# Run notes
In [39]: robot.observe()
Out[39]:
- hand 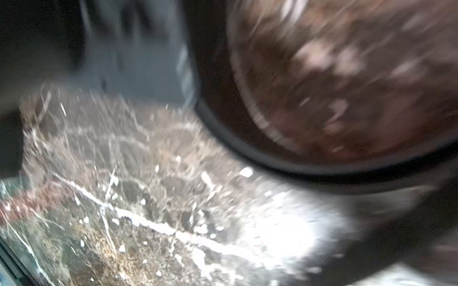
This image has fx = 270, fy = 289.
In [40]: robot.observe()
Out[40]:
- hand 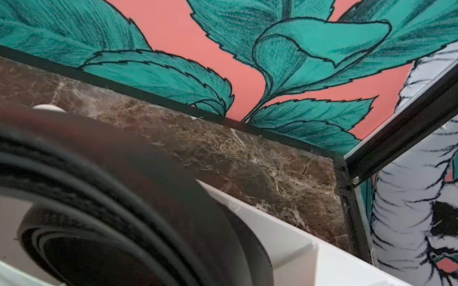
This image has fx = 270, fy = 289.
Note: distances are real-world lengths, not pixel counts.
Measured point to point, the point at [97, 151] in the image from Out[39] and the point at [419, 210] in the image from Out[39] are 21.9 cm apart.
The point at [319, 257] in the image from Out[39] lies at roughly 12.4 cm from the camera.
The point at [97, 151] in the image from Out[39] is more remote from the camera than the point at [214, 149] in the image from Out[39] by 6.9 cm.
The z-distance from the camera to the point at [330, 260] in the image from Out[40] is 18.8 cm.
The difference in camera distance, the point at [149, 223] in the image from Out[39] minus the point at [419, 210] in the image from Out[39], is 9.4 cm.
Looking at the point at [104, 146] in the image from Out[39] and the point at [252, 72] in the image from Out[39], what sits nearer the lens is the point at [252, 72] in the image from Out[39].
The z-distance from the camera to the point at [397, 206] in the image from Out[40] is 34.0 cm.
